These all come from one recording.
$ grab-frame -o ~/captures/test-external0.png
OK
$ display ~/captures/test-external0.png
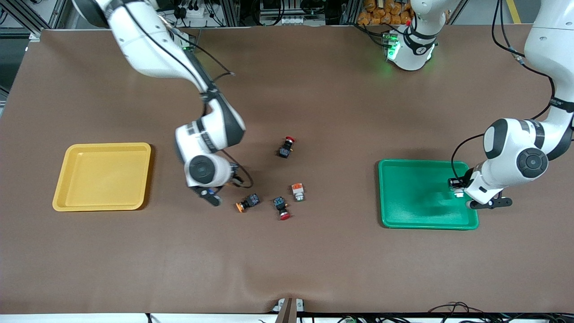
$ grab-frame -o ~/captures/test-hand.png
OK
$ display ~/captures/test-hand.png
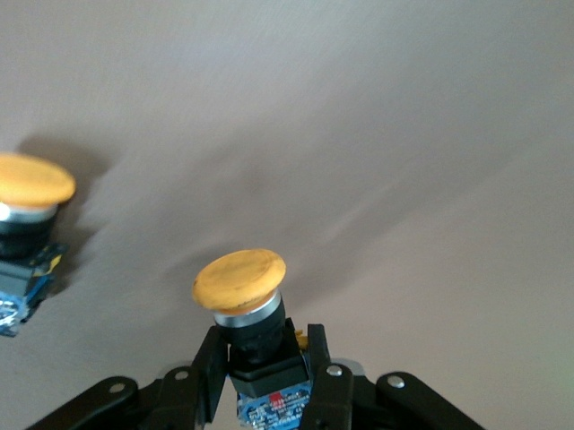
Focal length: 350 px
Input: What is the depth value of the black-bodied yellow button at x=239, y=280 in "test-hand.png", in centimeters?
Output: 13.2 cm from the camera.
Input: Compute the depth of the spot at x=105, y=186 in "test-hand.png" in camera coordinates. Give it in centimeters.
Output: 17.9 cm, roughly.
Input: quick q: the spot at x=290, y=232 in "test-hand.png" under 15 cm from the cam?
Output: no
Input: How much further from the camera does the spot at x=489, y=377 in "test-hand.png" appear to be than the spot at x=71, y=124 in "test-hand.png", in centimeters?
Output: The spot at x=489, y=377 in "test-hand.png" is 12.2 cm farther back.
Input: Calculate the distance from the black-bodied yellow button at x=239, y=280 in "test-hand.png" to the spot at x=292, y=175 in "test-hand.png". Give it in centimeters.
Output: It's about 8.3 cm.
